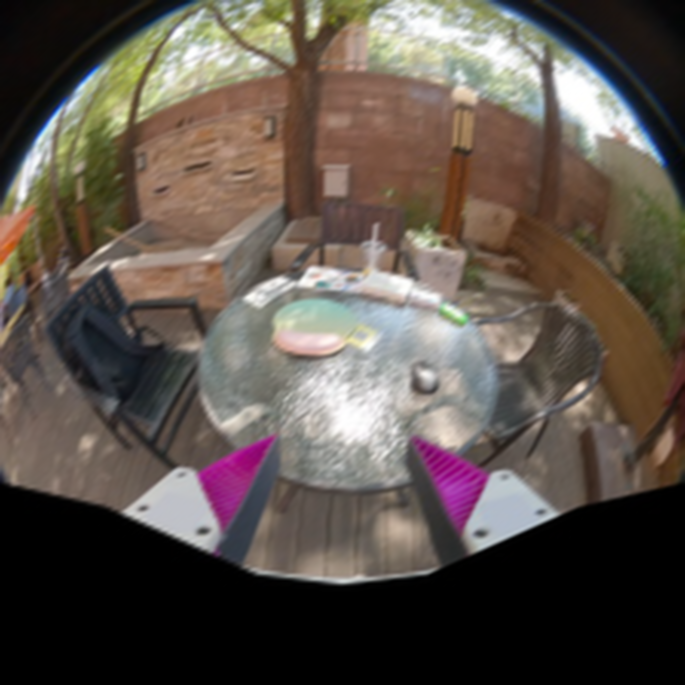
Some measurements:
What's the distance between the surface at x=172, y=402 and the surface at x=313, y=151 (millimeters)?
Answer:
They're about 3427mm apart.
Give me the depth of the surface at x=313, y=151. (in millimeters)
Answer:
The surface at x=313, y=151 sits about 2874mm away.
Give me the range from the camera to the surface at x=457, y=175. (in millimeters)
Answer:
The surface at x=457, y=175 sits about 1934mm away.
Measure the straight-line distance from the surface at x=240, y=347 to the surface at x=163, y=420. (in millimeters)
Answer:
Looks like 489mm.
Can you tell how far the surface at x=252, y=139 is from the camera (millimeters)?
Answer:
That's 2518mm.
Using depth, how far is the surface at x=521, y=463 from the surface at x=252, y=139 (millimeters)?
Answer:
4124mm or so.
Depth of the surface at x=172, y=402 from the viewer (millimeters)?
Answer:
That's 847mm.
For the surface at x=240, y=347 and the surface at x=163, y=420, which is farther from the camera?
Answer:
That would be the surface at x=163, y=420.
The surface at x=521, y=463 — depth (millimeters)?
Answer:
Its depth is about 1075mm.
